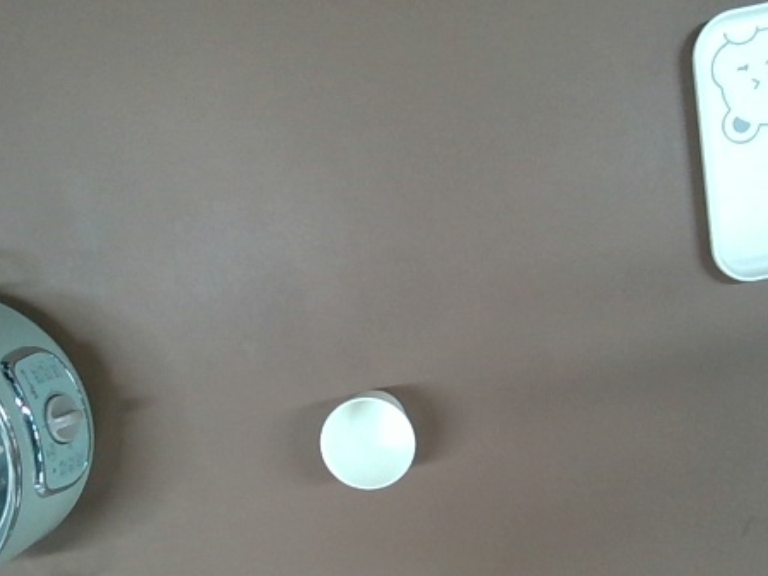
**Give me the range from the camera to the cup.
A) 54.4 cm
B) 203.4 cm
C) 105.2 cm
D) 393.4 cm**
A

**I'd like to know the width of the cup.
A) 28.1 cm
B) 7.9 cm
C) 14.9 cm
D) 4.2 cm**
B

